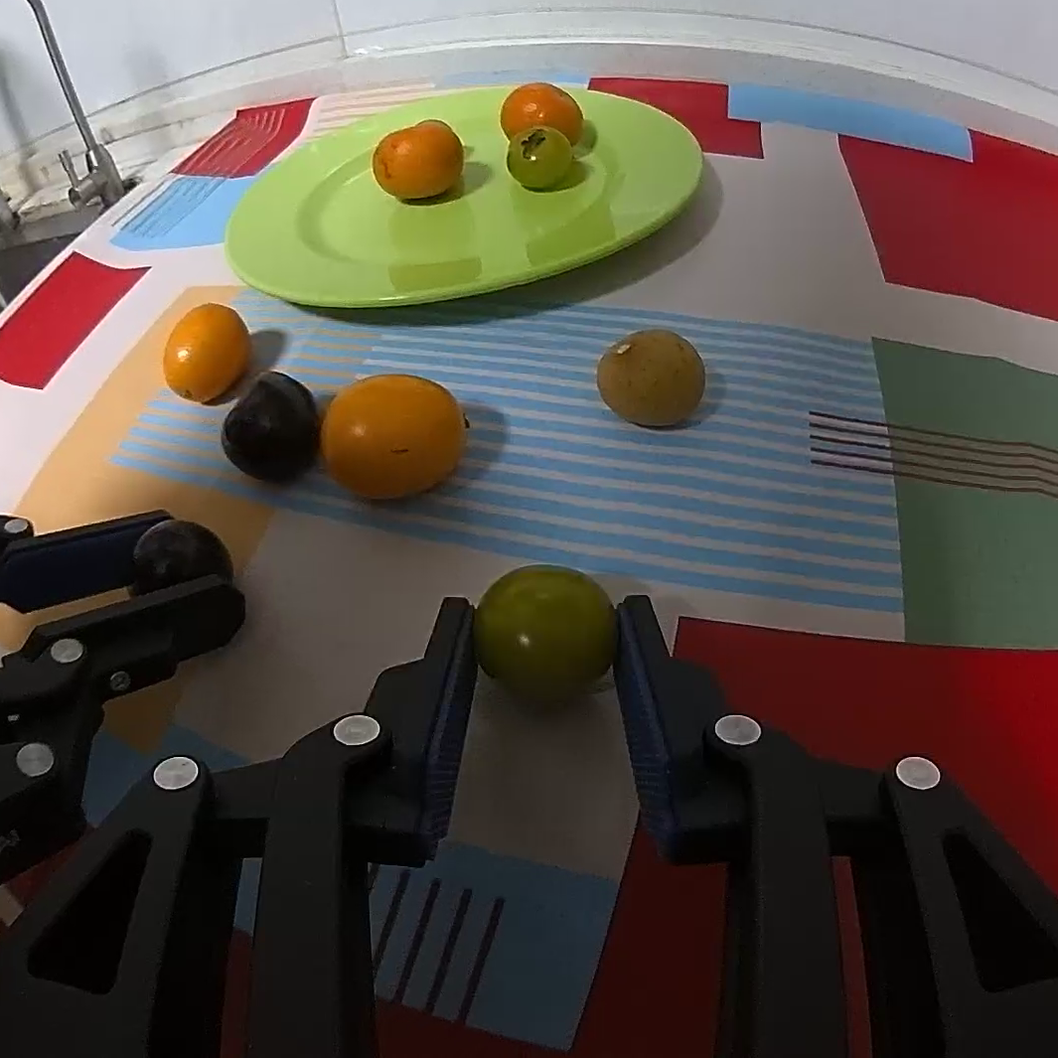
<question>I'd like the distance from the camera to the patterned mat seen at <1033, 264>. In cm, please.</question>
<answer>The camera is 21.0cm from the patterned mat seen at <1033, 264>.</answer>
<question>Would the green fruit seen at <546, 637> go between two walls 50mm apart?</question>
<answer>yes</answer>
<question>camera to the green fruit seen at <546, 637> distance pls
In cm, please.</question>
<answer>Approximately 10.4cm.</answer>
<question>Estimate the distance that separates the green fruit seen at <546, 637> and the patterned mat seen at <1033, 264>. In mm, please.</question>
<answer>Estimated: 280mm.</answer>
